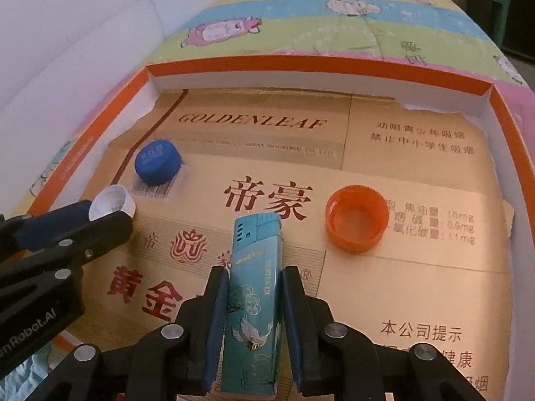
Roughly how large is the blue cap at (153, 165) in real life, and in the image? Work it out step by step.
Physical size ~ 3.0 cm
Opposite edges: (139, 177), (176, 148)
Apparent size = sqrt((176 - 139)**2 + (177 - 148)**2) = 47 px
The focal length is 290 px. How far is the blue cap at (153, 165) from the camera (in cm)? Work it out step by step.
Distance = focal length * physical size / apparent size = 290 * 3.0 / 47 = 18.5 cm
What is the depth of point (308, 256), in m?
0.135
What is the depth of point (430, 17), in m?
0.313
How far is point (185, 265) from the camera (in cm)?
14.4
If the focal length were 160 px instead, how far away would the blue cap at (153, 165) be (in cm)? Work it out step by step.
Distance = focal length * physical size / apparent size = 160 * 3.0 / 47 = 10.2 cm
